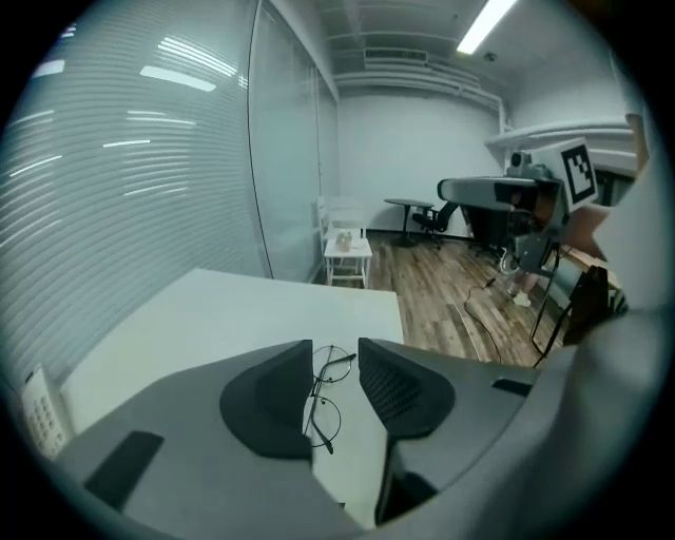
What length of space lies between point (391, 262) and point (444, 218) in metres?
1.23

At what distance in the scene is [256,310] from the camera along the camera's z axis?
277 mm

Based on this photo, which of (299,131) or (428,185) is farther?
(428,185)

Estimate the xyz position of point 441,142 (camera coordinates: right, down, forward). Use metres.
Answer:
(1.892, -2.242, 2.128)

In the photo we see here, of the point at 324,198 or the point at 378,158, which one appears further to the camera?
the point at 378,158

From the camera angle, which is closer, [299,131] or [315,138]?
[299,131]

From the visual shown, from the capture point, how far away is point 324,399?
0.516ft

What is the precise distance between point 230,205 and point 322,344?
67.2 centimetres

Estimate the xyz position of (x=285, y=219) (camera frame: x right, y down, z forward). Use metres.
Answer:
(-0.351, -0.316, 1.026)

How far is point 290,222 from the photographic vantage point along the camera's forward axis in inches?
43.43

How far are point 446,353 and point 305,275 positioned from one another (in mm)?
1284

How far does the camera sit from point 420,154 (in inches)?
90.48

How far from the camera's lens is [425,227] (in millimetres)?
2601

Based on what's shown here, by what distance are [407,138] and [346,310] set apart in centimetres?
327.0

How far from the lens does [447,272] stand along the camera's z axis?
1749mm

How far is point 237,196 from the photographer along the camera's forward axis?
1.996 feet

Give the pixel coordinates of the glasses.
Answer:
(326, 419)

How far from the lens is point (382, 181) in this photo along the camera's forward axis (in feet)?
8.59
